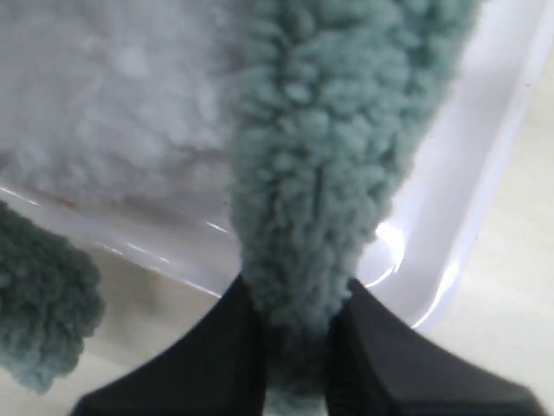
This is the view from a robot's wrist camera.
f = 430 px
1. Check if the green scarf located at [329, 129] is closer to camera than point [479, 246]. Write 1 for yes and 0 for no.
1
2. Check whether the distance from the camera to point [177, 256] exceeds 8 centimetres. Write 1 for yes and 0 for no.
1
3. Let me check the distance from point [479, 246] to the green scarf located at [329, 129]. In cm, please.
11.7 centimetres
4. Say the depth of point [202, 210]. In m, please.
0.149 metres
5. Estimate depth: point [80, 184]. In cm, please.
7.7 centimetres
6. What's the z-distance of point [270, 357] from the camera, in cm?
9.2 centimetres
